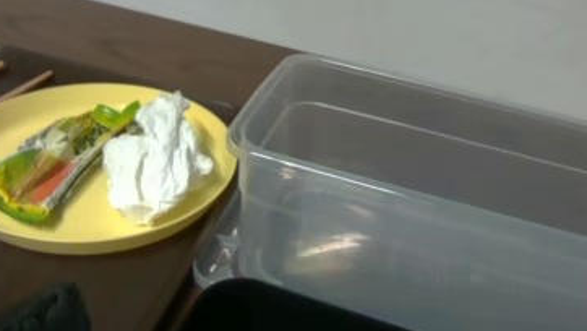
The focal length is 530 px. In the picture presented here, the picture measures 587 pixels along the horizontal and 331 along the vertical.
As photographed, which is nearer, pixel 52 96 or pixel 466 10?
pixel 52 96

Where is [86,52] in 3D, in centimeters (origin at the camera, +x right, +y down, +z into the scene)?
(-20.6, -11.4, 53.9)

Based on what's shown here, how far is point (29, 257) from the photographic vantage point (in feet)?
1.024

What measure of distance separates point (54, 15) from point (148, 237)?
39.8 centimetres

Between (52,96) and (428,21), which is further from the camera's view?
(428,21)

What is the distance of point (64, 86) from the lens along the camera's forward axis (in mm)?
426

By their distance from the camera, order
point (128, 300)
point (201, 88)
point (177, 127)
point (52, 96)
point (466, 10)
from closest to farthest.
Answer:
point (128, 300)
point (177, 127)
point (52, 96)
point (201, 88)
point (466, 10)

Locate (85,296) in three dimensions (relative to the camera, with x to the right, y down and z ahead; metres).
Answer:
(-0.110, 0.069, 0.295)

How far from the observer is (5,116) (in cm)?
39.6

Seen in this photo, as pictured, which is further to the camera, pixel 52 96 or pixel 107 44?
pixel 107 44

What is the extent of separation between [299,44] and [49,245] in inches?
15.45

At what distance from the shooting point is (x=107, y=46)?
1.826 ft

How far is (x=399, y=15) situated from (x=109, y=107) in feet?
1.065

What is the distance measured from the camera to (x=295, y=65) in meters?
0.337

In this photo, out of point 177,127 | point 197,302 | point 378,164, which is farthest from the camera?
point 378,164

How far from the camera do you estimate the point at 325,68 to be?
1.132 feet

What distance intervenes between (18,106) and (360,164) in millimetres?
257

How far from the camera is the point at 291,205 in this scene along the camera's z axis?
26.8 cm

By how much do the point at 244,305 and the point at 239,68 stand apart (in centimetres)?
33.5

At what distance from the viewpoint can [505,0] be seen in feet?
1.749

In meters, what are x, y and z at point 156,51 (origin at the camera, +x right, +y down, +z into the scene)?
(-0.144, -0.122, 0.566)

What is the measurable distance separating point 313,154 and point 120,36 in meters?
0.320

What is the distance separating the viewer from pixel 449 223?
0.247 meters
